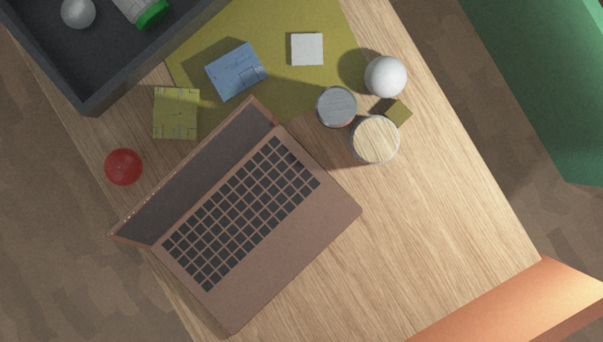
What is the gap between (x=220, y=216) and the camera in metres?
1.821

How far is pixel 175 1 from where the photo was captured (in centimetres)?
182.4

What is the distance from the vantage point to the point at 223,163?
1.762 m

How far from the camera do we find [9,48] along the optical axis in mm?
2626

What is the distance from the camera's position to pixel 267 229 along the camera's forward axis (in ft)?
5.969

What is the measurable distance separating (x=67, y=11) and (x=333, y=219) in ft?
1.816

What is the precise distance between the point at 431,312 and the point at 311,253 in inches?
8.85

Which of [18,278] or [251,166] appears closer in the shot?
[251,166]

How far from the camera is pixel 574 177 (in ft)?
8.116

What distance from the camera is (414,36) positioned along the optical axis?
2.609 metres

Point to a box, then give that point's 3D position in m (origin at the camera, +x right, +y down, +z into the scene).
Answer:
(236, 72), at (-0.107, -0.163, 1.801)

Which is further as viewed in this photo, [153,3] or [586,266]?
[586,266]

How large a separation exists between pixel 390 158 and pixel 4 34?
1271mm

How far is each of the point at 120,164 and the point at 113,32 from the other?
228mm

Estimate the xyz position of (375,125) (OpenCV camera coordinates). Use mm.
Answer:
(116, -71, 1718)

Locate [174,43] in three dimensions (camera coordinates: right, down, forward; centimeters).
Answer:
(-20.5, -20.6, 176.5)

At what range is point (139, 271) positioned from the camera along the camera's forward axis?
2632 mm

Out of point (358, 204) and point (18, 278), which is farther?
point (18, 278)
